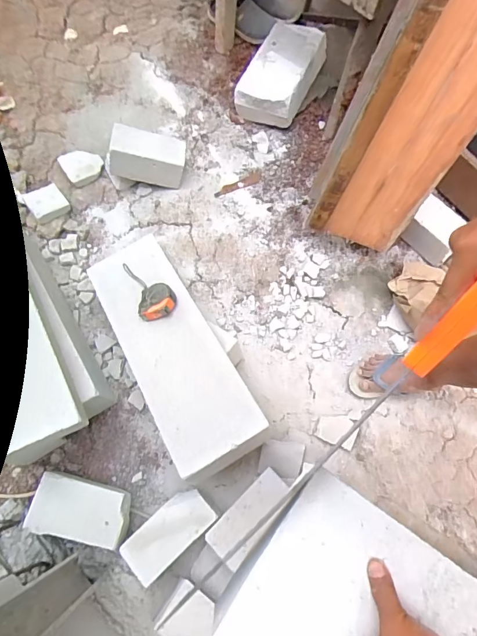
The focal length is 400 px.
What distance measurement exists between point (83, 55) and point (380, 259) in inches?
50.69

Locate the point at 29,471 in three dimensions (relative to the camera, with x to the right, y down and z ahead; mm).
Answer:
(-519, 382, 1005)

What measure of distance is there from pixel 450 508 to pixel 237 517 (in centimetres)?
56.5

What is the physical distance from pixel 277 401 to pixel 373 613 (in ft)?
2.316

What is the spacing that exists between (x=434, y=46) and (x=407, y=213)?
401 millimetres

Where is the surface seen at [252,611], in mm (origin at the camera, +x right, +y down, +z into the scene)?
(13, 289, 398)

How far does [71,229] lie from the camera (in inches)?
48.90

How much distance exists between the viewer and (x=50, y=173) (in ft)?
4.206

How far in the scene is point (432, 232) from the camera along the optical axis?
116.0 centimetres

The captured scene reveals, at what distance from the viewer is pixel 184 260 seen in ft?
3.933

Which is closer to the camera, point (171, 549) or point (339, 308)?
point (171, 549)

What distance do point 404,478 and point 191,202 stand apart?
97.7 cm

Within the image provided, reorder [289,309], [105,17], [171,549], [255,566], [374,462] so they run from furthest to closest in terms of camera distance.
[105,17]
[289,309]
[374,462]
[171,549]
[255,566]

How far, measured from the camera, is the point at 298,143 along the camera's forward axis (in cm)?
131.4

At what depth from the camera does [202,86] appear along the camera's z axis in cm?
138.5

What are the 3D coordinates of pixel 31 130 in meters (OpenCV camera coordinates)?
(-0.683, -0.616, 1.329)

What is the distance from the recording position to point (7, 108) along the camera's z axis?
133.4 cm

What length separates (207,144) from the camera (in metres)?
1.290

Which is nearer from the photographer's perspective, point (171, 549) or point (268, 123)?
point (171, 549)

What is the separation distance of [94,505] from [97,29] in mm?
1627

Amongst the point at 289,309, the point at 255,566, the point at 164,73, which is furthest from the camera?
the point at 164,73

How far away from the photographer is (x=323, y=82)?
137.9cm

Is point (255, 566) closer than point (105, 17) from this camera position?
Yes
